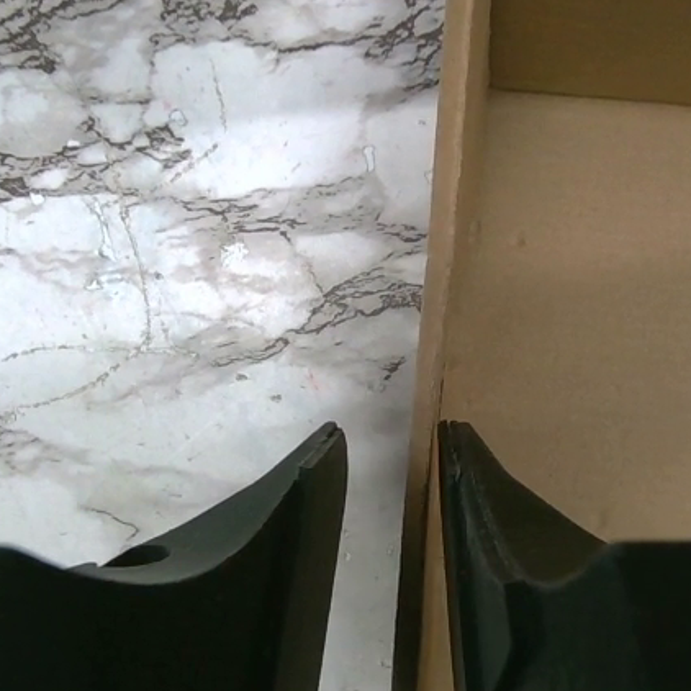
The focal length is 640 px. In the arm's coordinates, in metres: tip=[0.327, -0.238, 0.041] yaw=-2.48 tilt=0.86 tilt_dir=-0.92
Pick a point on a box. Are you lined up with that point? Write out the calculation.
Box: pixel (681, 318)
Spot straight below the gripper: (394, 421)
Gap right in the image ≈ 0.077 m
Gap up in the image ≈ 0.027 m
Image right, in the arm's axes = (cos(yaw), sin(yaw)) = (cos(-2.48), sin(-2.48)) = (-0.789, -0.614)
Image up, in the arm's axes = (-sin(yaw), cos(yaw)) = (0.614, -0.789)
Move = gap right · image right + gap up · image up = 0.077 · (-0.789, -0.614) + 0.027 · (0.614, -0.789) = (-0.044, -0.069) m
New position = tip + move = (0.327, -0.238) + (-0.044, -0.069) = (0.283, -0.307) m
Length of the move = √((-0.044)² + (-0.069)²) = 0.082 m
Lined up (within 0.02 m)? 0.082 ≥ 0.02, so no
